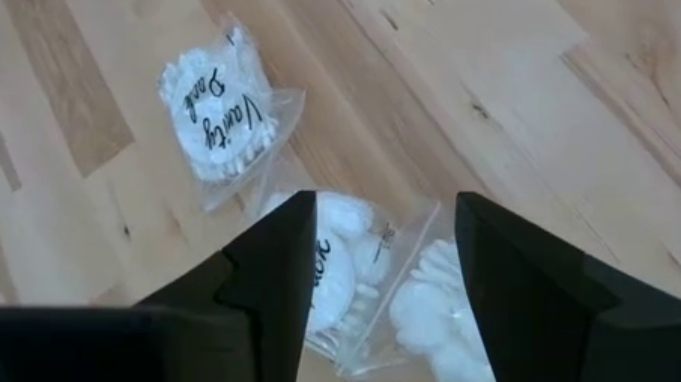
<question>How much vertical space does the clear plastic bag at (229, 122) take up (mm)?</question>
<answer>41</answer>
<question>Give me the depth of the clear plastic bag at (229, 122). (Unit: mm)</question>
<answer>280</answer>
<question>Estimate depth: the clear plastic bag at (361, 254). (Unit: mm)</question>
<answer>247</answer>
